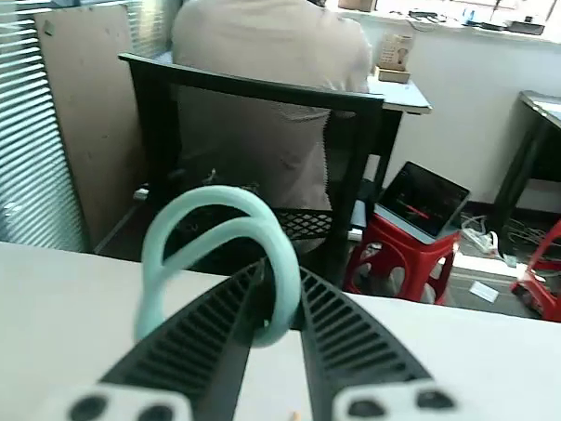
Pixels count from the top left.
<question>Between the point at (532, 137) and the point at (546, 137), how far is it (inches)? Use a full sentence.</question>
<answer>A straight line from the point at (546, 137) to the point at (532, 137) would be 2.5 in long.</answer>
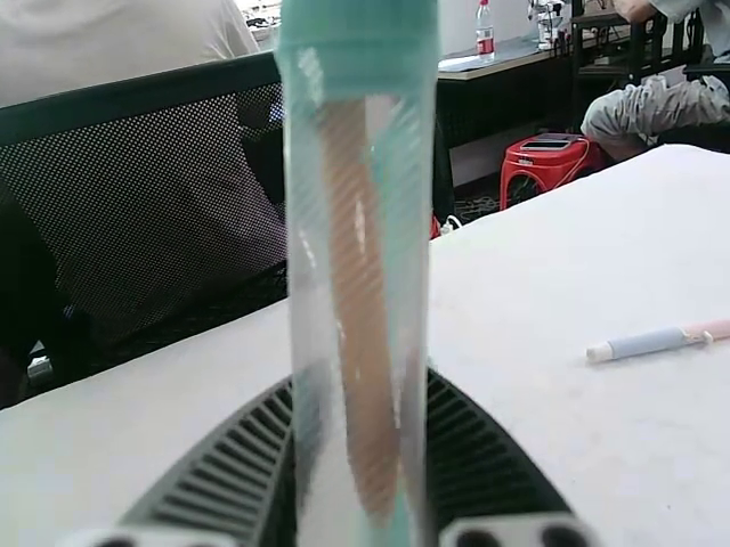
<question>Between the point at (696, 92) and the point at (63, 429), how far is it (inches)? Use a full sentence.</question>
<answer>A straight line from the point at (63, 429) to the point at (696, 92) would be 76.4 in long.</answer>
